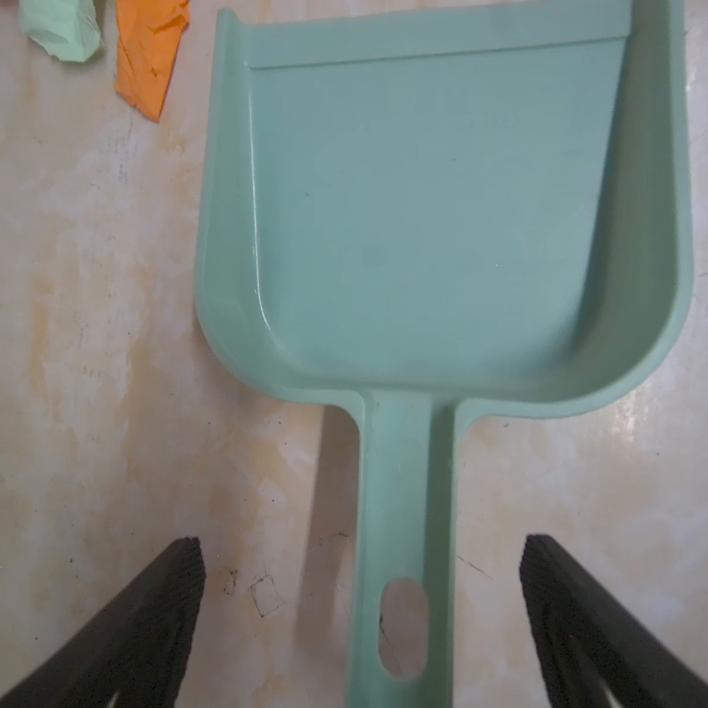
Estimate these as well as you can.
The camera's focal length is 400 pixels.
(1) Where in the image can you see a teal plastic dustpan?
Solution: (435, 214)
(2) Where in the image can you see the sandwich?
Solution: There isn't a sandwich in this view.
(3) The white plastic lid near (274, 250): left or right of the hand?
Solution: There isn't a white plastic lid in this view.
